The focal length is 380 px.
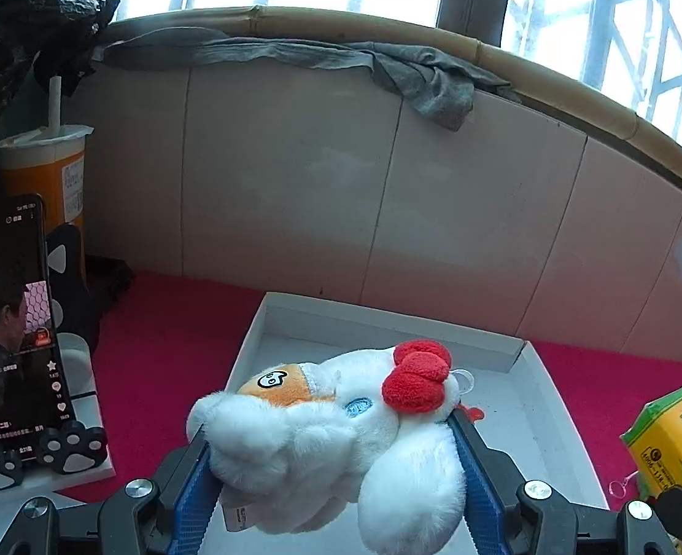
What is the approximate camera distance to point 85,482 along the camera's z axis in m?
0.166

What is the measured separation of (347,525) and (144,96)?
396 mm

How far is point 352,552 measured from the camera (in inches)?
6.73

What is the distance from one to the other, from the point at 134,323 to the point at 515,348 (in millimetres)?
360

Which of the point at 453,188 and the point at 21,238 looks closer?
the point at 21,238

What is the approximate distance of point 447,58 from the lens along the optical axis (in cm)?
29.7

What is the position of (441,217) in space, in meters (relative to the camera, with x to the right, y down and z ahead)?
(0.098, -0.061, 0.364)

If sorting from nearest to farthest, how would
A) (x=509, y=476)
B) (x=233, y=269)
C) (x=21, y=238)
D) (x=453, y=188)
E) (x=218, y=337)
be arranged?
(x=509, y=476) < (x=21, y=238) < (x=218, y=337) < (x=453, y=188) < (x=233, y=269)

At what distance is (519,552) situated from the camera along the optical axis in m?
0.055

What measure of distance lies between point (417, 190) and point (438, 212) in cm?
3.1

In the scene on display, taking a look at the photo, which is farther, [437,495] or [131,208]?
[131,208]

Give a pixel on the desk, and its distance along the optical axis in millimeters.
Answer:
[168, 329], 313 millimeters

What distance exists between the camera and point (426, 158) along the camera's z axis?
338mm

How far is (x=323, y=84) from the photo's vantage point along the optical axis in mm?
308

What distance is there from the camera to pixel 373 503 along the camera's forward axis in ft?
0.258

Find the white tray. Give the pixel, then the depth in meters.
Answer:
(549, 393), 0.278 meters

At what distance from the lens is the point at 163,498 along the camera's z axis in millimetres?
67

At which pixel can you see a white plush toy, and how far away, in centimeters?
(334,433), 9.4 centimeters

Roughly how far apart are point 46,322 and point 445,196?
1.126 feet

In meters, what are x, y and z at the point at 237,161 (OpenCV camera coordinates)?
(-0.097, -0.112, 0.340)
